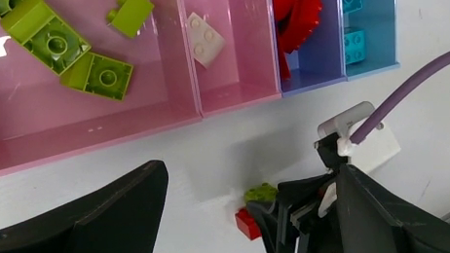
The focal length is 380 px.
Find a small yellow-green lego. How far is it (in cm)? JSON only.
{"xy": [129, 18], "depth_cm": 29.2}
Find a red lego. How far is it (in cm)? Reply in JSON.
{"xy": [245, 222], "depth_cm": 40.4}
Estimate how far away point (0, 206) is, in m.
0.305
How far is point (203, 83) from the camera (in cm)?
36.8
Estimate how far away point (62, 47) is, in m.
0.266
